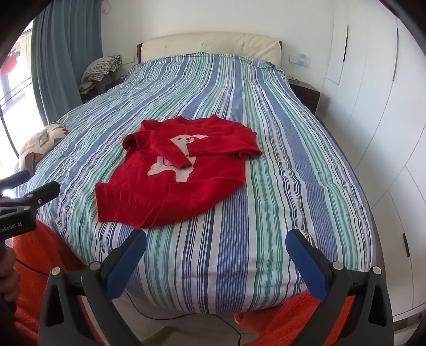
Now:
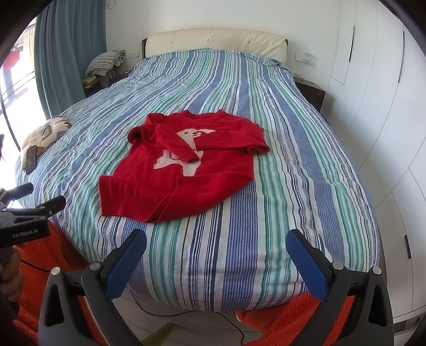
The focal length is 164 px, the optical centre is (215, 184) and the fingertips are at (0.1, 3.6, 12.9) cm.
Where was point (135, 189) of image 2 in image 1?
[129, 196]
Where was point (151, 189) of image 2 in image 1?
[144, 196]
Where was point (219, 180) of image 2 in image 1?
[211, 185]
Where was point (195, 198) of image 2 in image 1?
[187, 203]
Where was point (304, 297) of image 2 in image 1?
[297, 299]
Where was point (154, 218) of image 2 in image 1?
[148, 224]
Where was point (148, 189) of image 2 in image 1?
[142, 196]
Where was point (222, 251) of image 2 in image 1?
[213, 255]
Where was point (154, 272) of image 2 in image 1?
[149, 276]
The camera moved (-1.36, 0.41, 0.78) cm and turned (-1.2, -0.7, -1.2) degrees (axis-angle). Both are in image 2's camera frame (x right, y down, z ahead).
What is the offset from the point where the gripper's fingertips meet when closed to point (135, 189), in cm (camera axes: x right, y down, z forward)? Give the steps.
Match in image 1: (129, 196)
Lens distortion: too large to triangulate
Estimated depth ≈ 30.4 cm
Right of the camera ≈ -16.2 cm
Down from the camera ≈ 0.9 cm
Offset = (right, down, depth) - fingertips = (-16.2, 0.9, 30.4) - (0.1, 3.6, 12.9) = (-16.3, -2.7, 17.5) cm
Between the fingers? no
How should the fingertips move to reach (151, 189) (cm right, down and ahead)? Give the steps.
Match in image 1: (144, 196)
Lens distortion: small
Without the rotation = (144, 196) rotated by (1.2, 0.7, 1.2) degrees = (146, 191)
Shift in x = 146 - 151 = -5 px, too small to triangulate
Estimated depth ≈ 31.2 cm
Right of the camera ≈ -13.0 cm
Down from the camera ≈ 1.0 cm
Offset = (right, down, depth) - fingertips = (-13.0, 1.0, 31.2) - (0.1, 3.6, 12.9) = (-13.1, -2.6, 18.3) cm
Between the fingers? no
